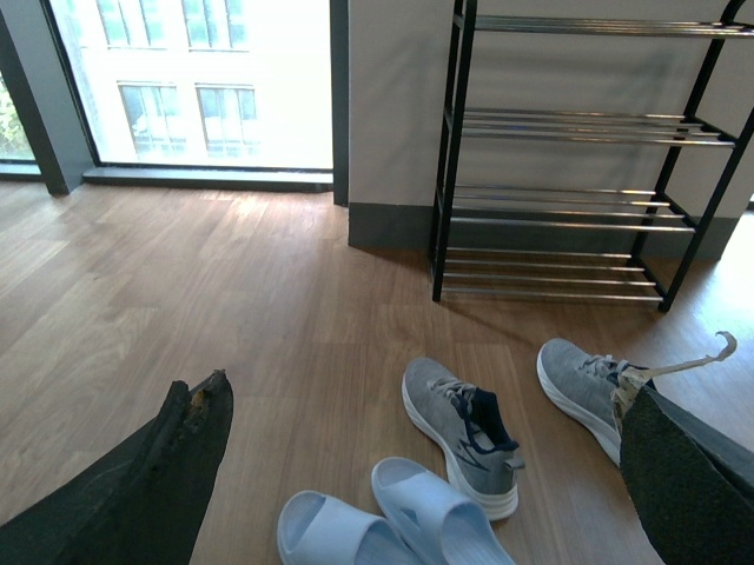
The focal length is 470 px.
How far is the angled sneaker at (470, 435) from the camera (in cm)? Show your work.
Actual size ≈ 24.8 cm
Opposite edges: (423, 358), (515, 509)
Apparent size = √((515 − 423)² + (509 − 358)²) = 177 px
Depth = focal length × actual size ÷ apparent size = 470 × 24.8 ÷ 177 = 65.9 cm
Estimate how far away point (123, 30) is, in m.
1.51
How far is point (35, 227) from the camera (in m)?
1.26
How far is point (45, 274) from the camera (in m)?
1.06
